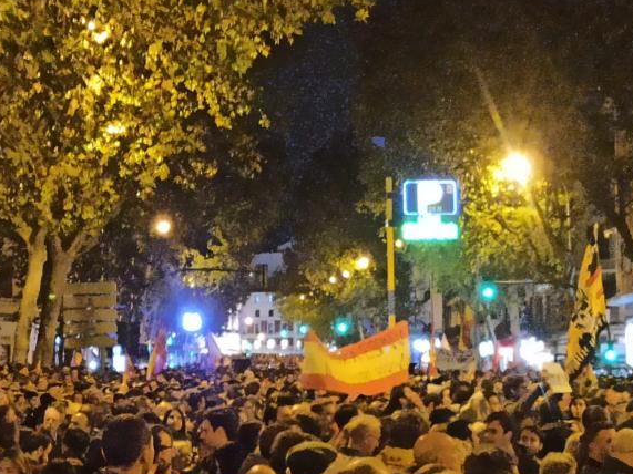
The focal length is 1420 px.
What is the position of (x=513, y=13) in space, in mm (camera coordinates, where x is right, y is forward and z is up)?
(3953, 28503, 4477)

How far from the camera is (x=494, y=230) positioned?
141ft

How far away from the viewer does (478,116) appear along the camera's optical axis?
1283 inches

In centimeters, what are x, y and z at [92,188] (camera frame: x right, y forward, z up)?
(-263, 1662, 57)

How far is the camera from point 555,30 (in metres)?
28.6

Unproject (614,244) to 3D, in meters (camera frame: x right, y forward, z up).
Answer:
(12.59, 60.18, -0.30)

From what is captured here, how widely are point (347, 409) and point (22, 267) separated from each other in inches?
1573

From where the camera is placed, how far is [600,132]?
31.6m

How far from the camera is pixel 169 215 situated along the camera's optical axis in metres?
46.0

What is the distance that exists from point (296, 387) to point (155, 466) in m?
13.1

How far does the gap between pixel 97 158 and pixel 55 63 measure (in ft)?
15.7

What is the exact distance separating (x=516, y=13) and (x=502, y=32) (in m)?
0.84

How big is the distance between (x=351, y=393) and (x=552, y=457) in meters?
9.80

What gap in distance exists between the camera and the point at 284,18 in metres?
18.5

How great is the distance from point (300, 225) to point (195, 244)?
93.3ft

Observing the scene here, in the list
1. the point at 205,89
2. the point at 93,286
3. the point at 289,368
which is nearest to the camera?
the point at 205,89

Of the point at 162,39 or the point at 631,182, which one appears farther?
the point at 631,182

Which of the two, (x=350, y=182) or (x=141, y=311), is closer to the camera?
(x=141, y=311)

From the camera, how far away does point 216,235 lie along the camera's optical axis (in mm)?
49370

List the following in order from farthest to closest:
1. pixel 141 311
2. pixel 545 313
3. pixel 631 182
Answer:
pixel 545 313
pixel 141 311
pixel 631 182

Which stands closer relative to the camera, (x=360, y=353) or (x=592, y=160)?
(x=360, y=353)

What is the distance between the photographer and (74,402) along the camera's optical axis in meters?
16.7

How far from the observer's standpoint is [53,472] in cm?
724
